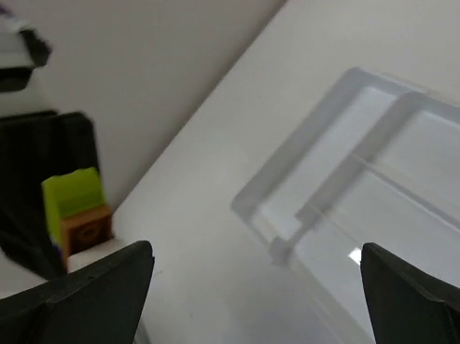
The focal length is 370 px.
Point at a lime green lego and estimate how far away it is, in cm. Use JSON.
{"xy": [73, 193], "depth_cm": 23.0}
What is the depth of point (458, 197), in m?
0.378
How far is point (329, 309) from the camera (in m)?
0.409
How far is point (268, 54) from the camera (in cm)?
73.6
